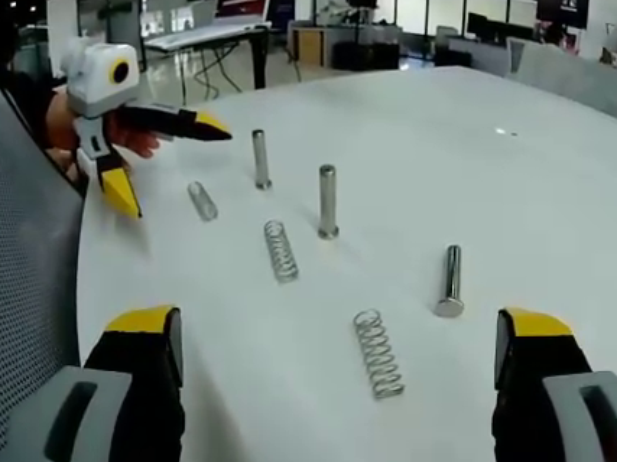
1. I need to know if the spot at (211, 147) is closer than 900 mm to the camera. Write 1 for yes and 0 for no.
1
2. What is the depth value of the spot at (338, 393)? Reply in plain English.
The spot at (338, 393) sits 144 mm from the camera.
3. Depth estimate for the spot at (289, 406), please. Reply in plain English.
The camera sees the spot at (289, 406) at a depth of 139 mm.
